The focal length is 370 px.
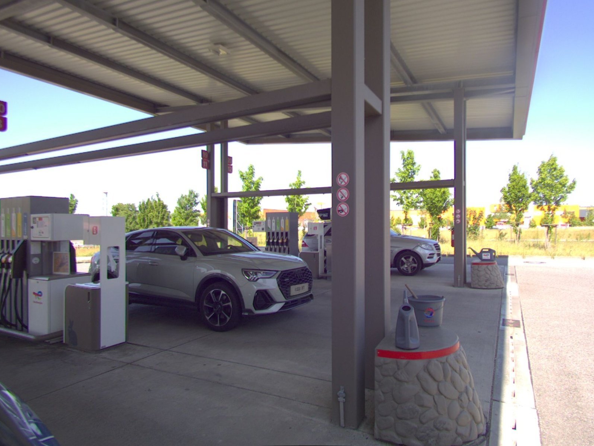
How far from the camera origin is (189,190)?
133 feet

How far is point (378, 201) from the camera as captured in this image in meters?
32.9

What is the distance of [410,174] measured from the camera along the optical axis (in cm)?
2390

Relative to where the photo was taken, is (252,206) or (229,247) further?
(252,206)

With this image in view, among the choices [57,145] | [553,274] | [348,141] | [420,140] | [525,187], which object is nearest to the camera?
[348,141]

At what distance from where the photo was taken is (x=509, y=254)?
774 inches

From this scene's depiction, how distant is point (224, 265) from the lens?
17.6 ft

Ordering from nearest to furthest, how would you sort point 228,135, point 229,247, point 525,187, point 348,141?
point 348,141 → point 228,135 → point 229,247 → point 525,187

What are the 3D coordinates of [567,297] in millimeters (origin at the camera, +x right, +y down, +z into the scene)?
(5388, 1441, 7200)

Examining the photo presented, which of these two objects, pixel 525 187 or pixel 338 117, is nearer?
pixel 338 117

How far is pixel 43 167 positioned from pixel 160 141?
2970 mm

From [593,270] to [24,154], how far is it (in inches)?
582

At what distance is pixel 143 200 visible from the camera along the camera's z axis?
41.9 meters

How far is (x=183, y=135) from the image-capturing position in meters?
4.49

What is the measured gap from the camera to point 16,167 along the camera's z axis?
6.55 m

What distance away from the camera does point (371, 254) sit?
11.6 metres

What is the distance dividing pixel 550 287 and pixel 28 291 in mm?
10091

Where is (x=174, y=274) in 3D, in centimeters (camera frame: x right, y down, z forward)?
(-190, 77, 581)

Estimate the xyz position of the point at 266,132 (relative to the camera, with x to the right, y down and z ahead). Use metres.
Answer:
(-0.33, -0.95, 4.01)

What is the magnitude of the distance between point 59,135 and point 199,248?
2.39m

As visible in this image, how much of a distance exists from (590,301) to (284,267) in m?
5.92

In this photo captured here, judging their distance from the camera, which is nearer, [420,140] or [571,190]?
[420,140]

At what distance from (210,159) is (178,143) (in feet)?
27.3
